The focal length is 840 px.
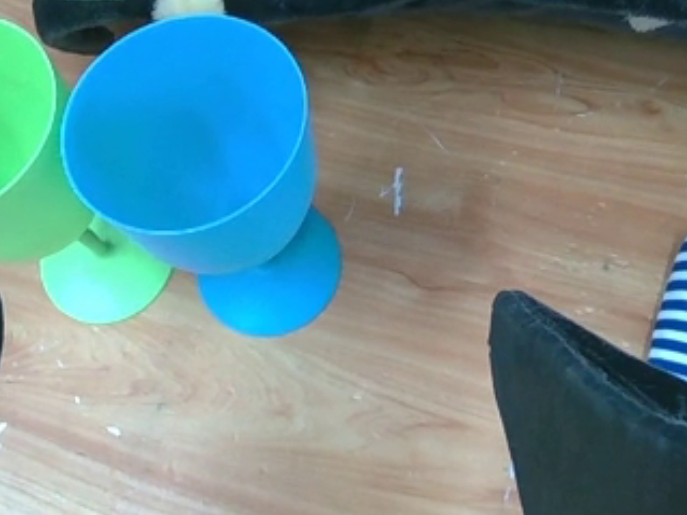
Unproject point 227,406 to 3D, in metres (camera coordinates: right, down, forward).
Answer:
(-0.057, 0.072, 0.413)

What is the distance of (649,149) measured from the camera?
43.4 cm

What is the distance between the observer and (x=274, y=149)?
13.59 inches

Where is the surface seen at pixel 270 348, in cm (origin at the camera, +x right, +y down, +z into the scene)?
(-3.7, 4.5, 41.9)

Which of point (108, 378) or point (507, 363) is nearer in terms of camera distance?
point (507, 363)

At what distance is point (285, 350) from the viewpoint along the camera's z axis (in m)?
0.419

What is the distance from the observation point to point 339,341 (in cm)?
41.7

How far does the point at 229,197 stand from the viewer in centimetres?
36.8

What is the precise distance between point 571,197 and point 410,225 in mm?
82

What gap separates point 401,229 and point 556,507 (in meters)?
0.316

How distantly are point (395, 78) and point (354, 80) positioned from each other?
2.2 cm

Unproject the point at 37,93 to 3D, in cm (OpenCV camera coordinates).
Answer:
(-12.3, -6.6, 32.5)

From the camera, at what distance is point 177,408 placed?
0.414m

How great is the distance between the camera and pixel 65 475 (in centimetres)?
40.9

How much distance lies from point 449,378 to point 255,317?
0.098m

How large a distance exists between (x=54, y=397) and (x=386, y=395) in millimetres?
168

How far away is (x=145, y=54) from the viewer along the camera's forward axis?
0.295 metres

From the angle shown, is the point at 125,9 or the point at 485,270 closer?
the point at 125,9

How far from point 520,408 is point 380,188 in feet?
1.014

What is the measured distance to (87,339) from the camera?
0.429 metres

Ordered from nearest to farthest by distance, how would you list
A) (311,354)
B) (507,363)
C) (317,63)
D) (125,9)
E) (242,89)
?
(507,363)
(242,89)
(125,9)
(311,354)
(317,63)

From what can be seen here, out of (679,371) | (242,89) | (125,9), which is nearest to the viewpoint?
(242,89)

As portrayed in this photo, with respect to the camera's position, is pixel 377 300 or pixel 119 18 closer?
pixel 119 18
